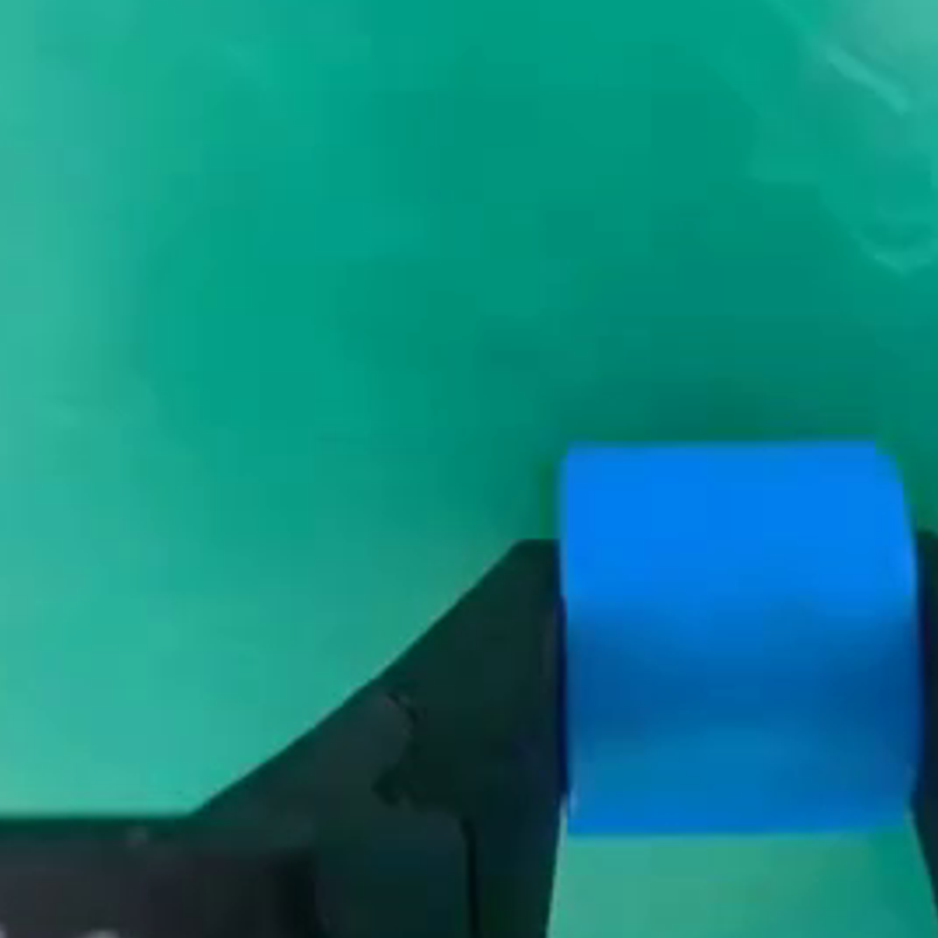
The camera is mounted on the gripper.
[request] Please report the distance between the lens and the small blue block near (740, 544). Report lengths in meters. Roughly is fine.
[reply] 0.09 m
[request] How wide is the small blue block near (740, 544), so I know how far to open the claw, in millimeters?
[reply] 28 mm
